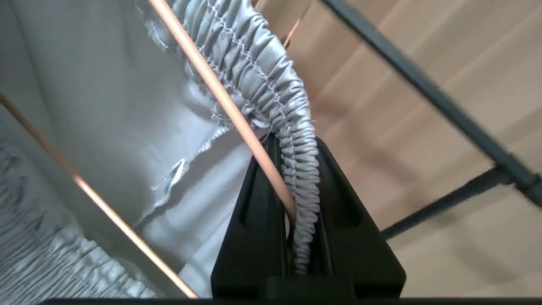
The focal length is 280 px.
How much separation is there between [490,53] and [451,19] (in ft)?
0.31

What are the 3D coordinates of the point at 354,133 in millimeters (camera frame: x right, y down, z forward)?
(219, -49, 709)

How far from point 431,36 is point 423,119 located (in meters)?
0.17

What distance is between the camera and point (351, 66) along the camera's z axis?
2.049 feet

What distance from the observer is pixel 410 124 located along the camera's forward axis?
634mm

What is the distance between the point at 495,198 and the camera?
0.64 metres

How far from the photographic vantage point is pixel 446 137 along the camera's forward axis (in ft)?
2.02

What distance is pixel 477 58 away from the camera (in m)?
0.52

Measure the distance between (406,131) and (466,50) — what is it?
0.20 meters

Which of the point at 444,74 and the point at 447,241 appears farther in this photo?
the point at 447,241

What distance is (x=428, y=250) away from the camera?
809 millimetres

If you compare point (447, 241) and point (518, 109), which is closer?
point (518, 109)

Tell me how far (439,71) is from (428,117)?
10.1 cm

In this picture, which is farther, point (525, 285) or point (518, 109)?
point (525, 285)

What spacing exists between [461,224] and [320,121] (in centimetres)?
45.5

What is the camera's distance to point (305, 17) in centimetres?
61.4

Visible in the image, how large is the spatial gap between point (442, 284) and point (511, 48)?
2.321 feet

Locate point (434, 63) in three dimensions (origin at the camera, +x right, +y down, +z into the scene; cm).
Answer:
(33.1, -17.7, 55.2)

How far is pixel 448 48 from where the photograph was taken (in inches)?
20.84

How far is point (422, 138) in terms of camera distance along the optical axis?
0.64 metres

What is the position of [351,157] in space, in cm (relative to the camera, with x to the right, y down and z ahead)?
(22.4, 1.3, 74.8)
